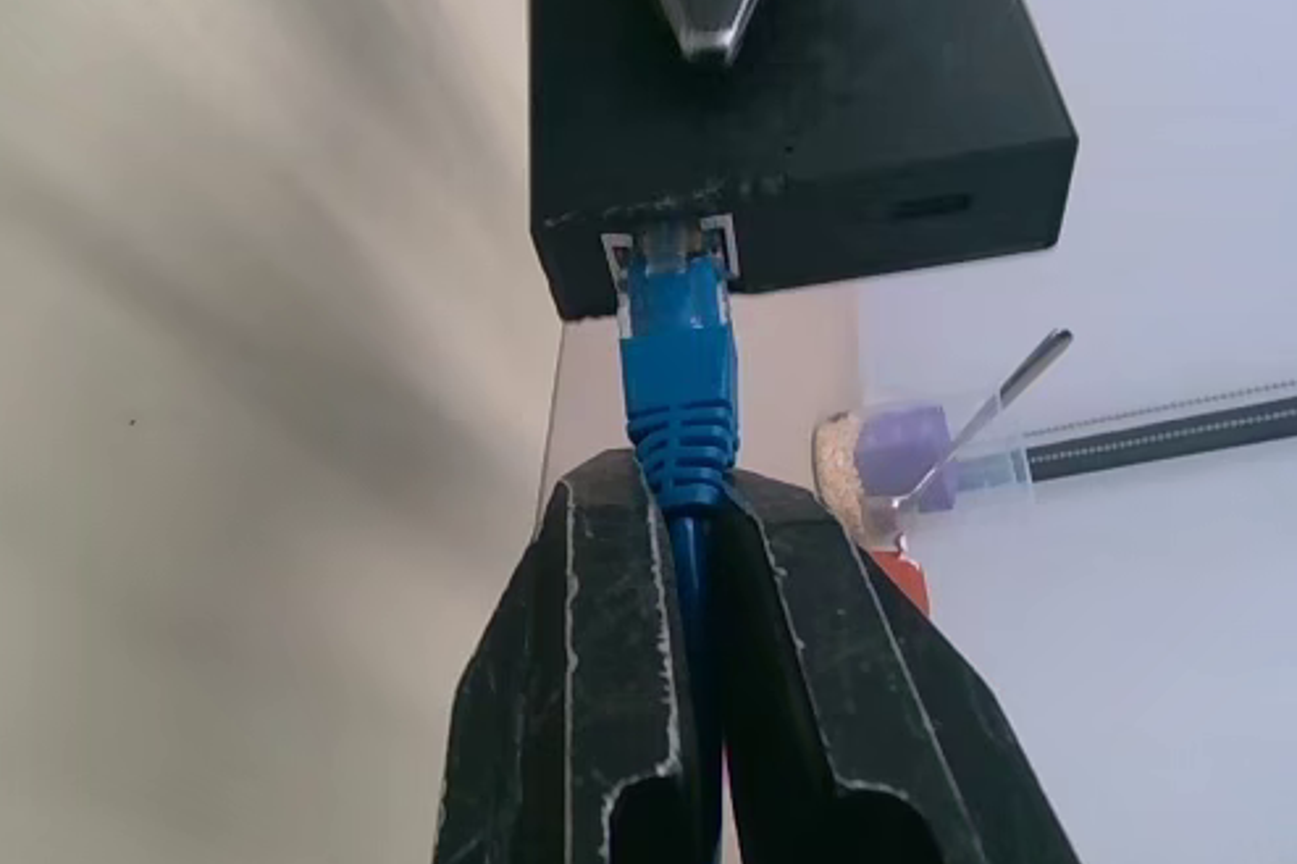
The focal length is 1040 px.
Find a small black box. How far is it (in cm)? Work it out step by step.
Pixel: (883, 129)
Endpoints: (531, 137), (1042, 56)
Apparent size = sqrt((1042 - 531)^2 + (137 - 56)^2) = 517 px
Real size ≈ 5.9 cm
Depth = focal length * real size / apparent size = 1040 * 5.9 / 517 = 11.9 cm
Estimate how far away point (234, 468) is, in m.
0.177
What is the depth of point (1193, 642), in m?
0.679
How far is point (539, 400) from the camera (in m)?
0.289
